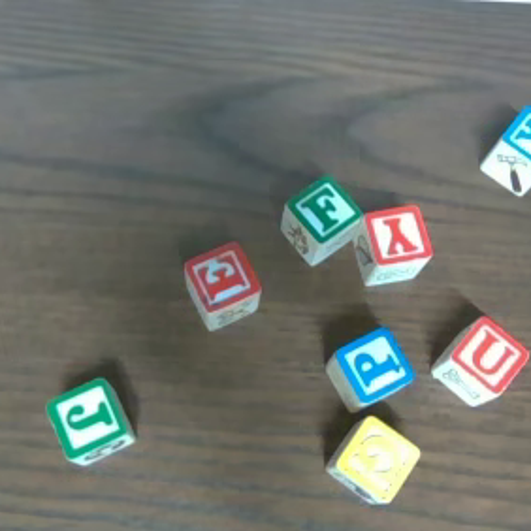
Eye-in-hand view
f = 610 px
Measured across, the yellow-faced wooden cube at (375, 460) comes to 3.2 centimetres.
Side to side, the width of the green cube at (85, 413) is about 3.1 centimetres.
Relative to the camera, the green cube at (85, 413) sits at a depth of 28.3 centimetres.
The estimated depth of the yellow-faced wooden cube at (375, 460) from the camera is 28.3 centimetres.
